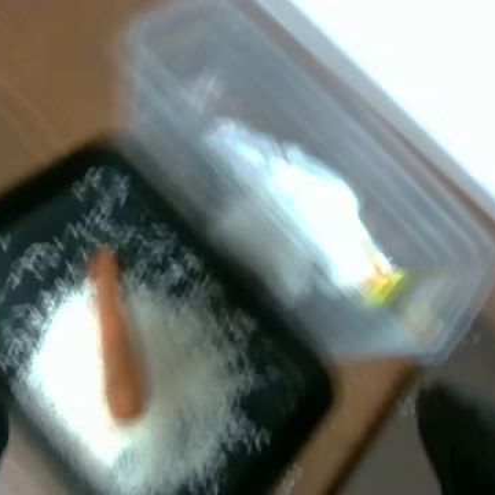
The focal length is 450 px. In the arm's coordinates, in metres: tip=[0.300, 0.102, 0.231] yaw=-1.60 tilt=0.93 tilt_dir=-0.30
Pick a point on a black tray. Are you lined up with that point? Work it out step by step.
Black tray: at (30, 213)
Spot straight below the gripper: (86, 433)
Offset right in the image ≈ -0.060 m
Offset up in the image ≈ 0.153 m
Image right, in the arm's axes = (cos(yaw), sin(yaw)) = (cos(-1.60), sin(-1.60)) = (-0.029, -1.000)
Image up, in the arm's axes = (-sin(yaw), cos(yaw)) = (1.000, -0.029)
Move = offset right · image right + offset up · image up = -0.060 · (-0.029, -1.000) + 0.153 · (1.000, -0.029) = (0.155, 0.056) m
New position = tip + move = (0.300, 0.102) + (0.155, 0.056) = (0.455, 0.158) m
Length of the move = √(0.155² + 0.056²) = 0.165 m
Lined up (within 0.02 m)? 0.165 ≥ 0.02, so no
